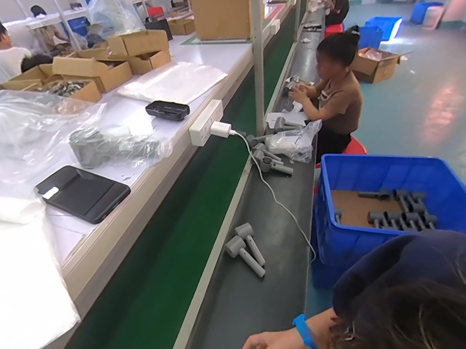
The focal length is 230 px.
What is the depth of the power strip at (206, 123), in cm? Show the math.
Edges: (220, 100), (191, 144)
True size ≈ 14.2 cm
Apparent size = sqrt((220 - 191)^2 + (144 - 100)^2) = 53 px
Distance = focal length * true size / apparent size = 230 * 14.2 / 53 = 61.6 cm
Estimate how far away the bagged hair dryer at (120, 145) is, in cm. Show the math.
Edges: (72, 150), (171, 142)
True size ≈ 19.5 cm
Apparent size = sqrt((171 - 72)^2 + (150 - 142)^2) = 99 px
Distance = focal length * true size / apparent size = 230 * 19.5 / 99 = 45.3 cm
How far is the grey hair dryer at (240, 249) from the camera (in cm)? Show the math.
Edges: (230, 240), (262, 277)
True size ≈ 17.1 cm
Apparent size = sqrt((262 - 230)^2 + (277 - 240)^2) = 49 px
Distance = focal length * true size / apparent size = 230 * 17.1 / 49 = 80.3 cm
